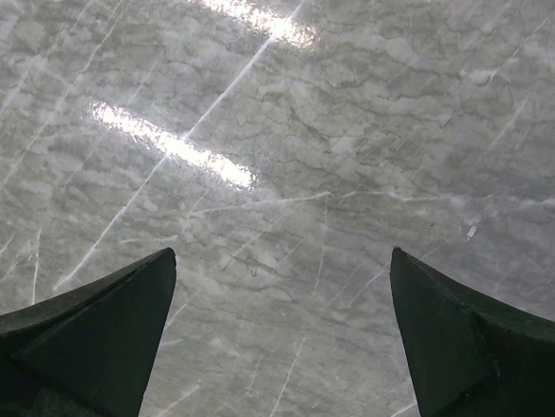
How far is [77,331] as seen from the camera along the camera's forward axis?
0.085m

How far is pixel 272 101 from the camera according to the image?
0.700 ft

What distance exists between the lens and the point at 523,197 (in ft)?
0.637

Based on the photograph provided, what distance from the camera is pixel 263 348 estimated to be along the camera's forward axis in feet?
0.850

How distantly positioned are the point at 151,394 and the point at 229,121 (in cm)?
22.4

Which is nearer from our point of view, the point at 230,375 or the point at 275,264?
the point at 275,264

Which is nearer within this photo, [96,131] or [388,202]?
[388,202]

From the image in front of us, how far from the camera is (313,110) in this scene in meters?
0.209

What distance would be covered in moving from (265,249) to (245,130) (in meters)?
0.075

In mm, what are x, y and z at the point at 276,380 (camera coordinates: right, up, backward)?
(-1, -122, -264)

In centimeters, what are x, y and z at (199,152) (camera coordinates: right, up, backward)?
(-4.8, 3.4, -23.2)

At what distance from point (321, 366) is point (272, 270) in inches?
3.00

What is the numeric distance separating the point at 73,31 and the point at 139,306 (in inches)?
7.72

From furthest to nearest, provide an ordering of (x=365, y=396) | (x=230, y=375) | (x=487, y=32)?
(x=230, y=375) → (x=365, y=396) → (x=487, y=32)

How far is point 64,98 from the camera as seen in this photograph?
245 millimetres

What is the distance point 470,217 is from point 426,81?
3.10 inches

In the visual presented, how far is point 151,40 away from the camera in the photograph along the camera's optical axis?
221 millimetres

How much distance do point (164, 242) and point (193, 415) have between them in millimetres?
144

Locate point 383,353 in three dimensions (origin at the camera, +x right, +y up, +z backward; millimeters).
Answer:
(69, -95, -238)

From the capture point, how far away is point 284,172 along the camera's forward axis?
0.223m

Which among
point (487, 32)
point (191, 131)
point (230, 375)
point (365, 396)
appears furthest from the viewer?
point (230, 375)

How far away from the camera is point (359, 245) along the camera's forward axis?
223 mm
